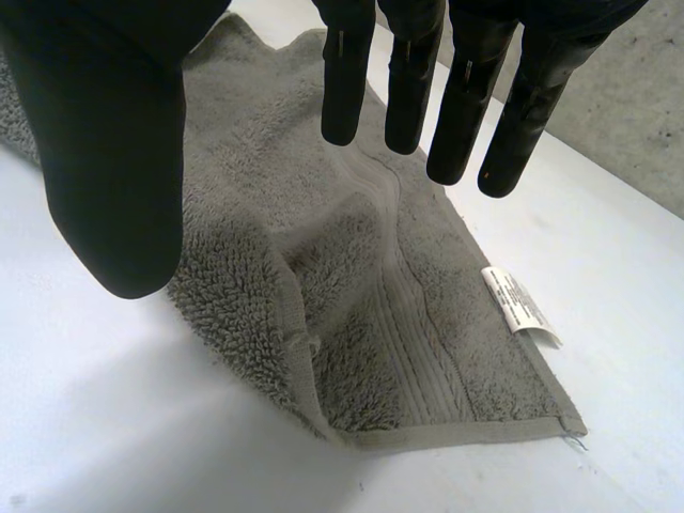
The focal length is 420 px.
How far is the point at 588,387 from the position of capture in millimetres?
229

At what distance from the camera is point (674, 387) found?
25.8 centimetres

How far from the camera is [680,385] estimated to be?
0.26 m

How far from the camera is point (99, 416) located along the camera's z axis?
13.1cm

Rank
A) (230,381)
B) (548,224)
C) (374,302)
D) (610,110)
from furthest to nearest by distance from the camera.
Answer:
(610,110) > (548,224) > (374,302) > (230,381)

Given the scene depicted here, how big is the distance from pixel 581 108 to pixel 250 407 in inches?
26.51

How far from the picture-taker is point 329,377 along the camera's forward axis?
6.77 inches

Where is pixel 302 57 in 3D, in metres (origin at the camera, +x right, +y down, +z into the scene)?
(-0.031, -0.170, 0.364)

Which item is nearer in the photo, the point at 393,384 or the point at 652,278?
the point at 393,384

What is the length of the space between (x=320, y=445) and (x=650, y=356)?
0.811 ft

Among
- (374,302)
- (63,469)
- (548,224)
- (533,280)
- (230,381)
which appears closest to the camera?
(63,469)

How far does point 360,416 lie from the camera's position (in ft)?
0.54

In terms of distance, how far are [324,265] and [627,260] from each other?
1.057 ft

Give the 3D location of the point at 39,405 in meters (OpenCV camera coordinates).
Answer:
(-0.092, 0.047, 0.127)

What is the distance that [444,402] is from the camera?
0.597ft

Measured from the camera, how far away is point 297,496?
0.441 ft

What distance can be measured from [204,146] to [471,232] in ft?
0.62

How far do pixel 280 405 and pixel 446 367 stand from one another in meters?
0.08

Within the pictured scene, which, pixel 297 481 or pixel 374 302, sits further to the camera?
pixel 374 302

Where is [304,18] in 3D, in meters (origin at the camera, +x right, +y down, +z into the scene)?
(-0.050, -0.342, 0.610)

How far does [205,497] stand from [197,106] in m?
0.24

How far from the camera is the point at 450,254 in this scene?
264mm

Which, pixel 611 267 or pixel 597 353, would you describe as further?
pixel 611 267
